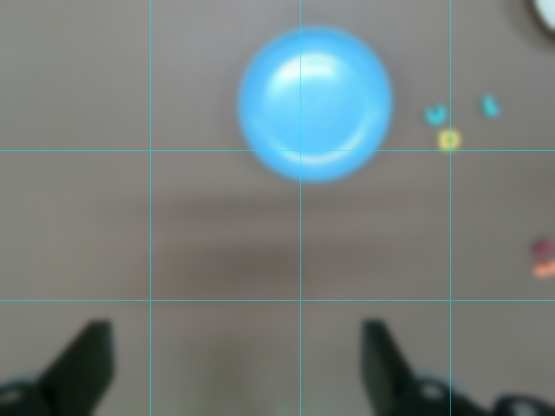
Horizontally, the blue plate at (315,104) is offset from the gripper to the right.
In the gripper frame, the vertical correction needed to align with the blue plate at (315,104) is 4.5 inches up.
